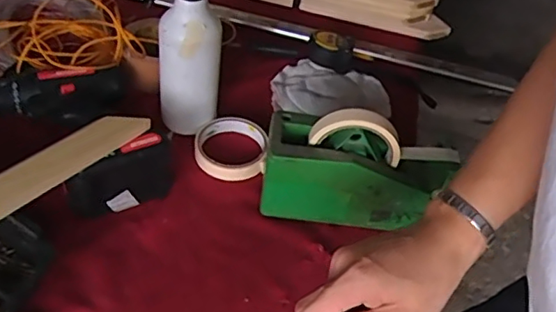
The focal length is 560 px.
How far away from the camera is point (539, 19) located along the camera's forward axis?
2.37 metres

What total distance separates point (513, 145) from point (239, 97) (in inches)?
16.16

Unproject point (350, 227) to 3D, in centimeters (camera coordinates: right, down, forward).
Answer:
(7.8, 7.7, 61.2)

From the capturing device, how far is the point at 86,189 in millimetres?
544

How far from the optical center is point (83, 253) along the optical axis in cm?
54.7

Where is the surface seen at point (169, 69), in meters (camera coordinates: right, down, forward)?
(-0.119, -0.095, 0.616)

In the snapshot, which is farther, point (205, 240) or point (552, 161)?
point (205, 240)

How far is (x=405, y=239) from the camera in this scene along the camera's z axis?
1.334ft

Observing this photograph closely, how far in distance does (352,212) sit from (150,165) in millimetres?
215

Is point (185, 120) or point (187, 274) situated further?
point (185, 120)

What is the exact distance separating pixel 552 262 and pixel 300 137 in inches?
12.24

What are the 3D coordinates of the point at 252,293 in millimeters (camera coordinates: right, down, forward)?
(-24, 132, 541)

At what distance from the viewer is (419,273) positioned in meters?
0.39

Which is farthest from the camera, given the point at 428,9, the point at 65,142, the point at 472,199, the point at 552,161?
the point at 428,9

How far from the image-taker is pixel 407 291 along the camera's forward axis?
14.94 inches

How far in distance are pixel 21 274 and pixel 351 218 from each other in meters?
0.33

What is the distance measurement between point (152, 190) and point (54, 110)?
0.15 meters

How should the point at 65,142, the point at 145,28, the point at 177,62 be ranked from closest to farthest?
1. the point at 65,142
2. the point at 177,62
3. the point at 145,28

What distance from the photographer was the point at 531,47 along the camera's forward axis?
2370mm

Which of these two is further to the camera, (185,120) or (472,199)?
(185,120)

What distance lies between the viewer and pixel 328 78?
0.79 meters

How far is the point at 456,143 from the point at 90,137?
167.8cm

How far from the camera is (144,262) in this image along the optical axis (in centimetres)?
55.1
